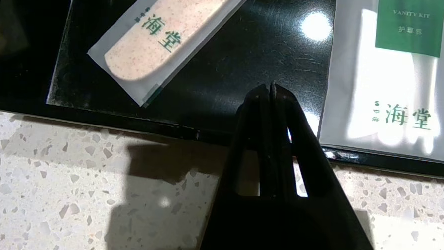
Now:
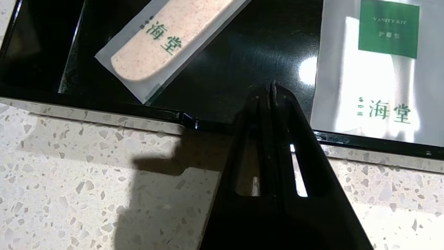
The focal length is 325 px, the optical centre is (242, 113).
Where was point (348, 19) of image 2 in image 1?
[364, 12]
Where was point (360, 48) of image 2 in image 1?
[377, 45]
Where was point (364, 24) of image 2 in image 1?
[383, 17]
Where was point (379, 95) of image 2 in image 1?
[396, 98]
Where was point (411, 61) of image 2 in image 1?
[434, 60]
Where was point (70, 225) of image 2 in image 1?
[61, 235]
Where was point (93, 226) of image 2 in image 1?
[85, 237]
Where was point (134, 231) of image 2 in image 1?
[129, 242]
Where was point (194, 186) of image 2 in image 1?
[194, 194]
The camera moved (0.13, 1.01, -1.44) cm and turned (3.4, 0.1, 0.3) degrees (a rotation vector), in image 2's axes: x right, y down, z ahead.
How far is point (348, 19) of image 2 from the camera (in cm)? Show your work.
Same point in image 1: (364, 12)
Lens distortion: small
Without the rotation = (364, 12) rotated by (-3.4, -0.1, -0.3) degrees = (361, 32)
Shift in x = 361 − 348 = 13 px
Pixels from centre = 361 − 242 = 119 px
Depth = (focal length × move right − pixels from centre × move ahead) ÷ shift = (325 × 0.13 − 119 × (-1.44)) ÷ 13 = (42.25 − (-171.36)) ÷ 13 = 213.61 ÷ 13 = 16.4 cm
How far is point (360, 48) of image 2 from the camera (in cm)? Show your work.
Same point in image 1: (377, 45)
Lens distortion: small
Without the rotation = (377, 45) rotated by (-3.4, -0.1, -0.3) degrees = (375, 64)
Shift in y = 64 − 48 = 16 px
Pixels from centre = 64 − 113 = -49 px
Depth = (focal length × move down − pixels from centre × move ahead) ÷ shift = (325 × 1.01 − (-49) × (-1.44)) ÷ 16 = (328.25 − 70.56) ÷ 16 = 257.69 ÷ 16 = 16.1 cm
